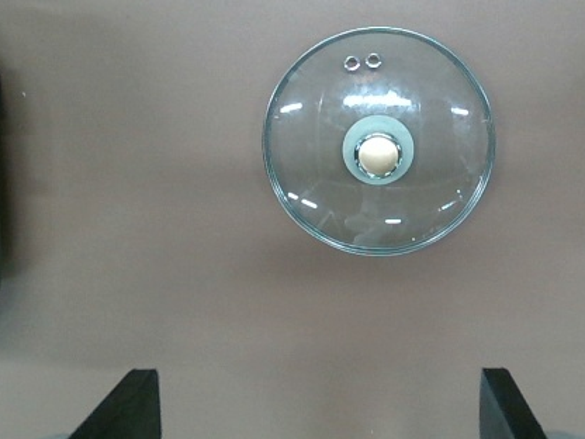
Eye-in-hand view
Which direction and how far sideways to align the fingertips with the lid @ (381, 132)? 34 millimeters right
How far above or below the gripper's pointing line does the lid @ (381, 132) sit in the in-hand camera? 71 millimeters up
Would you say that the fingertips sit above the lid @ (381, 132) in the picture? no
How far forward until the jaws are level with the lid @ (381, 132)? 368 millimeters
